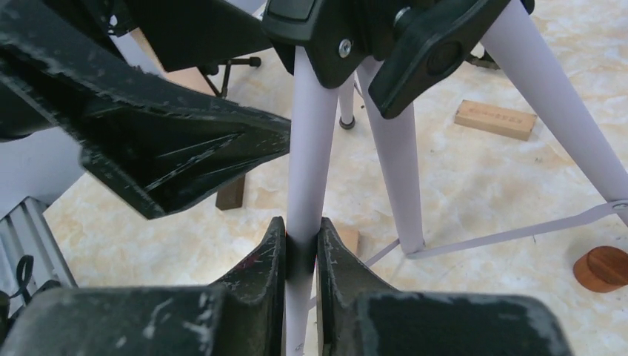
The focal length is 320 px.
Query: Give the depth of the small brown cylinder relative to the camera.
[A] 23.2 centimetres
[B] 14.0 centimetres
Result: [A] 23.2 centimetres
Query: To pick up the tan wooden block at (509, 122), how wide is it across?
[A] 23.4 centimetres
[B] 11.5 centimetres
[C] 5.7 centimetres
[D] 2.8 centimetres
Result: [D] 2.8 centimetres
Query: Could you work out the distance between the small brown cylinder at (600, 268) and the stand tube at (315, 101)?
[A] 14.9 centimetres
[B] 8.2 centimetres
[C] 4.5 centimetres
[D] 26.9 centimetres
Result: [D] 26.9 centimetres
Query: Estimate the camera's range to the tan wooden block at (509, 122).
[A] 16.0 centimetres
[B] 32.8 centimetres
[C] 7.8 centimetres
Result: [B] 32.8 centimetres
